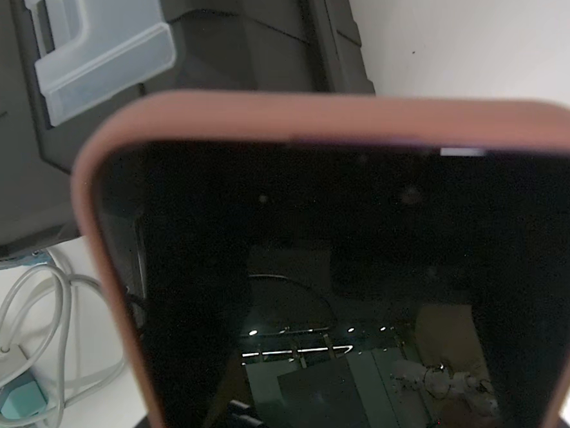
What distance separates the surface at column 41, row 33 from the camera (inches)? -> 8.3 in
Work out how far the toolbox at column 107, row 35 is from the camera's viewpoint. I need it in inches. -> 7.4 in
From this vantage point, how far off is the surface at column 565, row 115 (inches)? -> 2.0 in
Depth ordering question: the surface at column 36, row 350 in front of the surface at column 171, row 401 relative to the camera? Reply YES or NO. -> NO
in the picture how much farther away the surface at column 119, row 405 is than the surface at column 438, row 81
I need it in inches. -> 8.6 in
